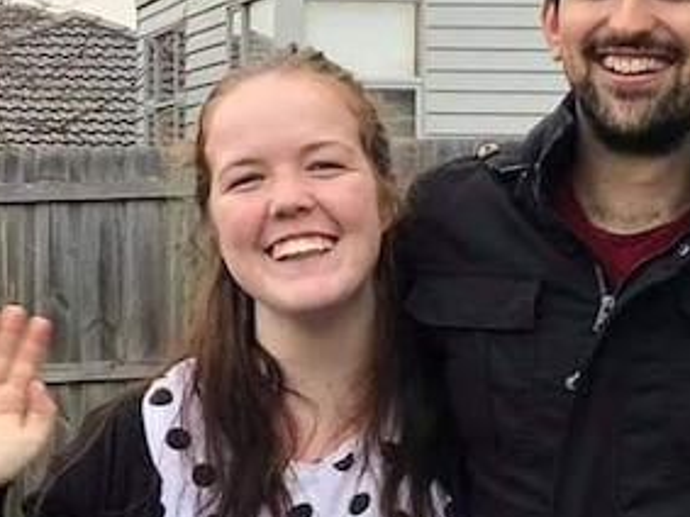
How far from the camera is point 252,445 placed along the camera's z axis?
2333 millimetres

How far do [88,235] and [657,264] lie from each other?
678 cm

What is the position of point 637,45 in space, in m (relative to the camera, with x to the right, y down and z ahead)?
(0.32, -0.23, 2.26)

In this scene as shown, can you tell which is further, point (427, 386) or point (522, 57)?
point (522, 57)

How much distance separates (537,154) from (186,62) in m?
13.2

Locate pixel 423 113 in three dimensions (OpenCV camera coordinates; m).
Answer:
(0.46, -0.85, 12.26)

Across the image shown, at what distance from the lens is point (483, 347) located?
7.65 ft

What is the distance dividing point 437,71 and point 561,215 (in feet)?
32.8

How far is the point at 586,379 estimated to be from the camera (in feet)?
7.36

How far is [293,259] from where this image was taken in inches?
92.0

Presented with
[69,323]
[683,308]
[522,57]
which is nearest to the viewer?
[683,308]

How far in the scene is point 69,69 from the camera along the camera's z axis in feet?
56.6

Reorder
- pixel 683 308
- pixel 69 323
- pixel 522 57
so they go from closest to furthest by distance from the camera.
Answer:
pixel 683 308
pixel 69 323
pixel 522 57

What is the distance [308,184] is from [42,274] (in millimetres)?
6629

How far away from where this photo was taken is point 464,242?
94.6 inches

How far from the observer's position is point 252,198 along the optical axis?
236 cm

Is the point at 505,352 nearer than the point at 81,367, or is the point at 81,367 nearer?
the point at 505,352

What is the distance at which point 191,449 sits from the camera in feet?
7.74

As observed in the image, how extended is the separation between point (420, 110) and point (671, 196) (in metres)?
9.97

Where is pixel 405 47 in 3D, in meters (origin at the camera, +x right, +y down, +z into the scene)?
(0.36, -1.25, 12.36)

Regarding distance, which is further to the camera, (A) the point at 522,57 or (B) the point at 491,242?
(A) the point at 522,57

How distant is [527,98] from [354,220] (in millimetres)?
10109

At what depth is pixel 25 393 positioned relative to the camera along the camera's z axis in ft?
7.83
